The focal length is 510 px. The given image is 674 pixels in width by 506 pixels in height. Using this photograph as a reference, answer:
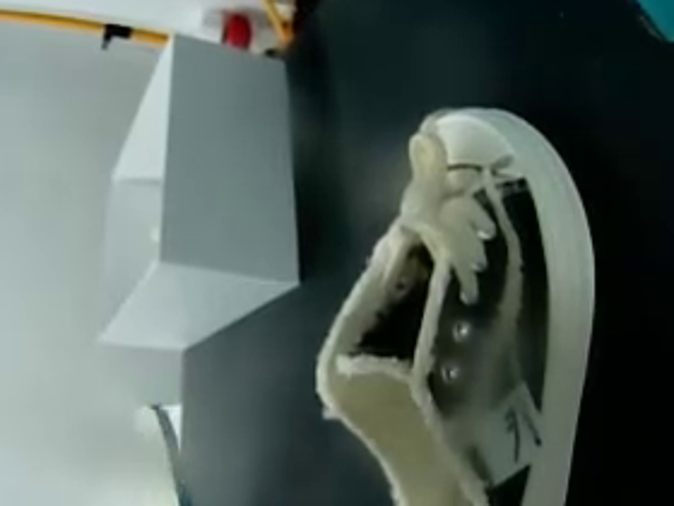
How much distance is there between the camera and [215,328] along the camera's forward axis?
657 millimetres

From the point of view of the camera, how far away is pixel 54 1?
5.975ft

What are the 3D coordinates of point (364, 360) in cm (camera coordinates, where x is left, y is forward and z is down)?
(-1.2, 21.3, 4.4)

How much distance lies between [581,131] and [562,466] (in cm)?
17.0

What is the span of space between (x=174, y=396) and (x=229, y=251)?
4.164ft

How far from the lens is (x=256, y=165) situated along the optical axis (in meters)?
0.521

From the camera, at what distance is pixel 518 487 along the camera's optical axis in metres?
0.208

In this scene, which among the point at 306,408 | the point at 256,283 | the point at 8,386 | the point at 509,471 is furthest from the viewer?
the point at 8,386

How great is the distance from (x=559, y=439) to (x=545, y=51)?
0.216 metres

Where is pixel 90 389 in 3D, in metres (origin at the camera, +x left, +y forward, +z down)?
(0.768, 1.419, 0.418)

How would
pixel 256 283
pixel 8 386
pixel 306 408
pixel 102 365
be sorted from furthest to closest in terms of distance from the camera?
pixel 102 365 > pixel 8 386 > pixel 256 283 > pixel 306 408

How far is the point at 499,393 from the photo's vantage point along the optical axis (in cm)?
20.4

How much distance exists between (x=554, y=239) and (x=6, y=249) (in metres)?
1.665

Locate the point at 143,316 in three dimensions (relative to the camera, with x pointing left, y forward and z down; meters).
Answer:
(0.232, 0.578, 0.074)

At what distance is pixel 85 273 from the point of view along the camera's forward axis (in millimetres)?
1541

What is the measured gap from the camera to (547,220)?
231mm

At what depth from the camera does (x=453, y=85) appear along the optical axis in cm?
35.1

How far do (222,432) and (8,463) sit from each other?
1.094 metres

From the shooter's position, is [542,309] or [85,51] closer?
[542,309]

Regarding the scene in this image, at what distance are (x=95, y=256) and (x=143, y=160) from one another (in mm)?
970

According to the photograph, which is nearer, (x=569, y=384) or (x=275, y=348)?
(x=569, y=384)

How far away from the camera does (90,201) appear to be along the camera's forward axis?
1.637m

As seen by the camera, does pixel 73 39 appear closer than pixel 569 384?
No
